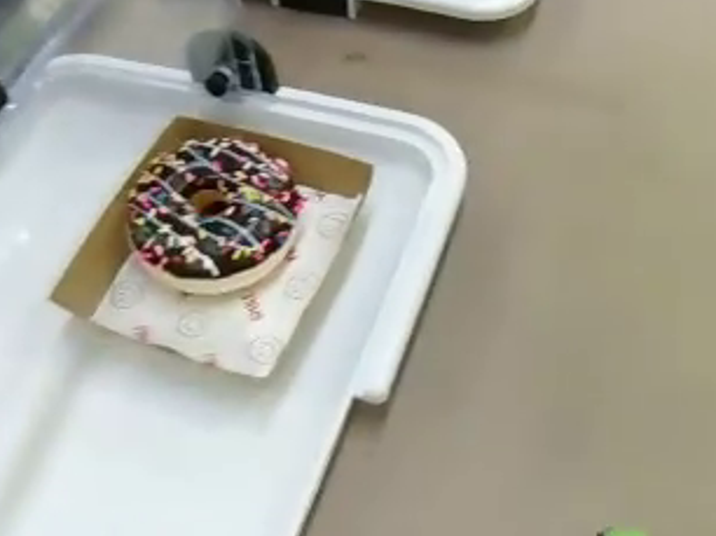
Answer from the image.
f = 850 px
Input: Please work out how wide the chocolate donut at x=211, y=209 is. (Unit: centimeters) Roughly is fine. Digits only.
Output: 9
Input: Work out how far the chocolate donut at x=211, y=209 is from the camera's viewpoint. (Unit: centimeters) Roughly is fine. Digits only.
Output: 45
